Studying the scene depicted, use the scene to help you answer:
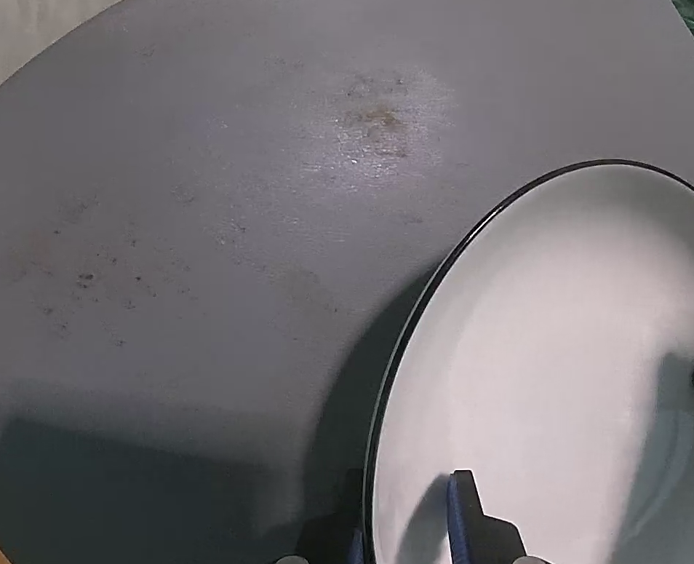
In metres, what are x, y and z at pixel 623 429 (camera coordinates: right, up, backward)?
(0.090, -0.046, -0.120)

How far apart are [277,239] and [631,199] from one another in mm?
98

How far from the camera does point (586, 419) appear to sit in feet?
0.387

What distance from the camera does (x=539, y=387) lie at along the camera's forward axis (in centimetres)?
11.5

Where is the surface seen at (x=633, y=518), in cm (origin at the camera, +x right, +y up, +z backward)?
(10.0, -8.0, -11.6)

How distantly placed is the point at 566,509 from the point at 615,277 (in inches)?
2.94

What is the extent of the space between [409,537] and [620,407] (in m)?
0.083

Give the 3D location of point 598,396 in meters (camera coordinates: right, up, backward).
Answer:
(0.078, -0.034, -0.120)

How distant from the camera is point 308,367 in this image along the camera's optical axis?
0.105 m

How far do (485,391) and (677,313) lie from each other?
82 mm

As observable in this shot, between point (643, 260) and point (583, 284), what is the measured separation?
0.026 metres

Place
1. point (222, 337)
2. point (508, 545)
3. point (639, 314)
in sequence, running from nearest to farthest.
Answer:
point (508, 545) < point (222, 337) < point (639, 314)

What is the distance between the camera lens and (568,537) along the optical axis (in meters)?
0.110

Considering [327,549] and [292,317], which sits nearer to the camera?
[327,549]

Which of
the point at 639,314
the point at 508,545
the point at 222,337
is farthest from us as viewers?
the point at 639,314

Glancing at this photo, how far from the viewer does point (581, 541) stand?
110 millimetres

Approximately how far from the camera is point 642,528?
4.57 inches

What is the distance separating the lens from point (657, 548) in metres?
0.113

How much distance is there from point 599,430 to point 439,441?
0.192ft

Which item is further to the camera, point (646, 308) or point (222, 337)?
point (646, 308)

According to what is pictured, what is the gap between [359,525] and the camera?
3.21 inches

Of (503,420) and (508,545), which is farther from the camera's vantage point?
(503,420)

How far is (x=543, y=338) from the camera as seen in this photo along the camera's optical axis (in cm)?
11.6
